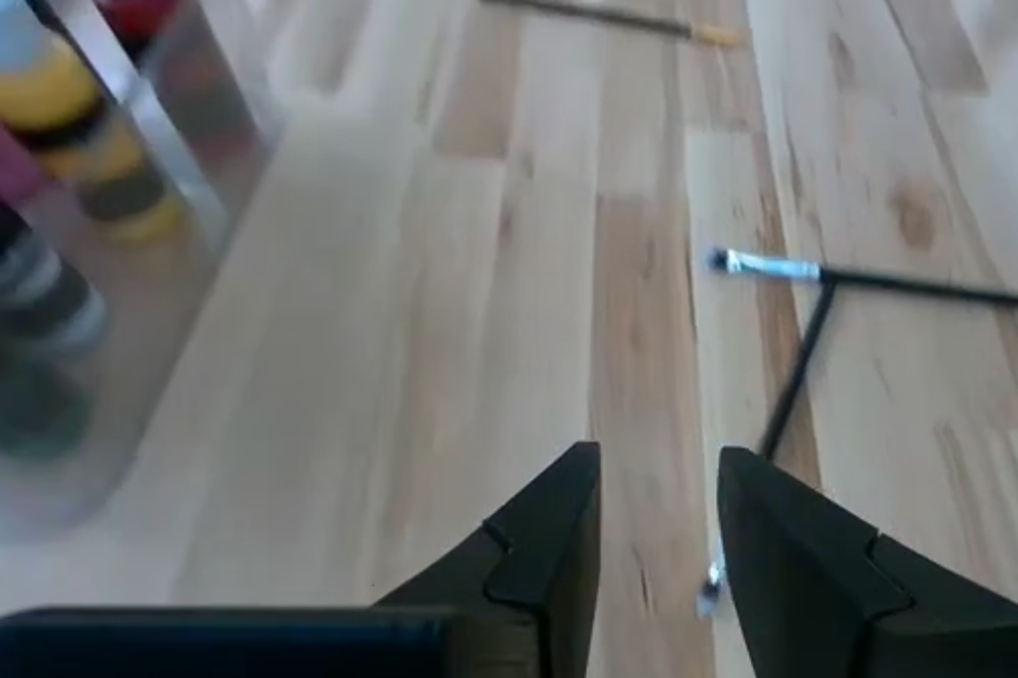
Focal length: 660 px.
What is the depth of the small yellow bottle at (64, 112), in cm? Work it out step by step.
True size ≈ 3.4 cm
Edges: (28, 147), (96, 83)
Size in pixels = √((96 − 28)² + (147 − 83)²) = 93 px
Depth = focal length × true size ÷ size in pixels = 660 × 3.4 ÷ 93 = 24.1 cm
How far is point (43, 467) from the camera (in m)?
0.231
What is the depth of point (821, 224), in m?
0.311
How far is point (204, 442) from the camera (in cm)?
24.0
